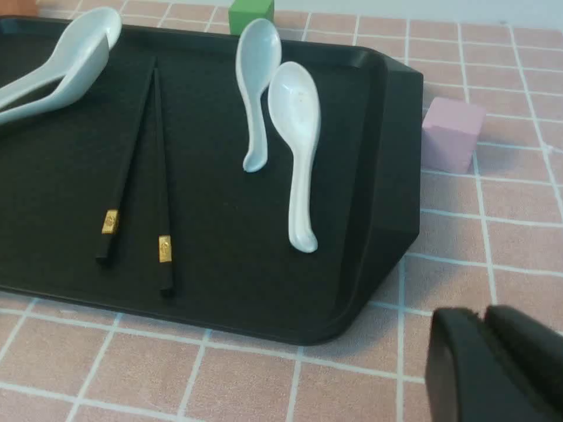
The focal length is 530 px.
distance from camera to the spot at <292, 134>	37.5 cm
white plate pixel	white plate not visible
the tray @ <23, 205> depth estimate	33.7 cm
